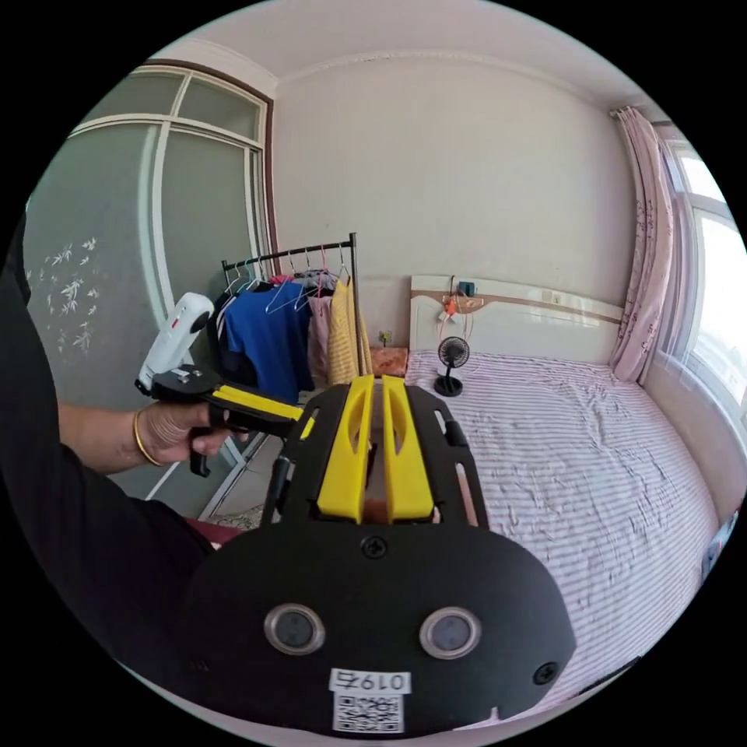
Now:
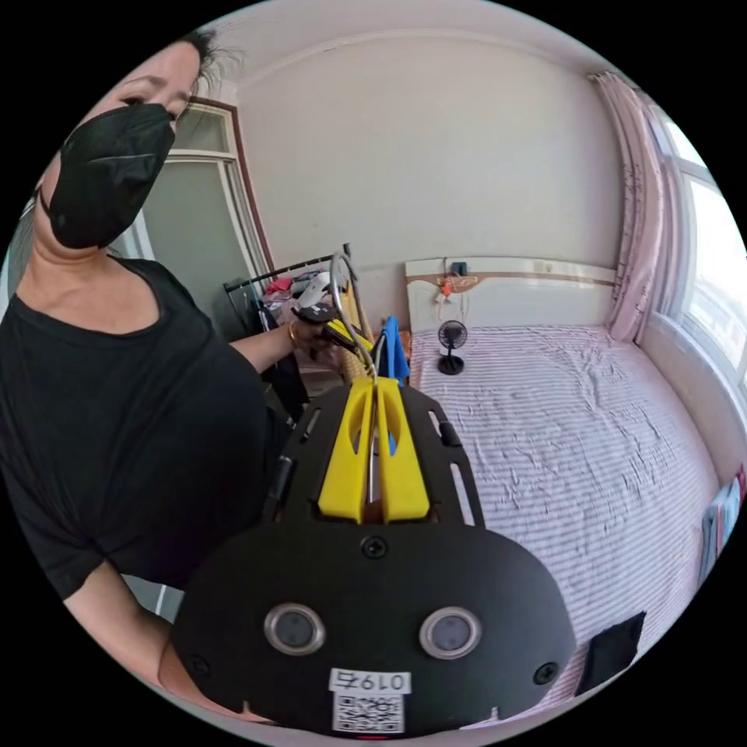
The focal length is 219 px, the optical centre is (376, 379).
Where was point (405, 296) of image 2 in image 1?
[407, 310]
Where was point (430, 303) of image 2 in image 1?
[433, 321]
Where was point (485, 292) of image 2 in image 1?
[489, 317]
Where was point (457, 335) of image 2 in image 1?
[459, 354]
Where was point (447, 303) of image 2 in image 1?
[450, 323]
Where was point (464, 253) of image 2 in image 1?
[471, 273]
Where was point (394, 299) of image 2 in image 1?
[395, 313]
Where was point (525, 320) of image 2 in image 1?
[527, 350]
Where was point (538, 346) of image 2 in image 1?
[541, 378]
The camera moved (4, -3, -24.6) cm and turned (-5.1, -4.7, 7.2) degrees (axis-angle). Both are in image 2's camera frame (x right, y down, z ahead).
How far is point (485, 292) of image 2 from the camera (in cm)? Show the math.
In image 1: (489, 317)
Lens distortion: too large to triangulate
Depth ≈ 202.5 cm
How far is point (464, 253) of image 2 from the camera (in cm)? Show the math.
In image 1: (471, 273)
Lens distortion: too large to triangulate
Depth ≈ 190.3 cm
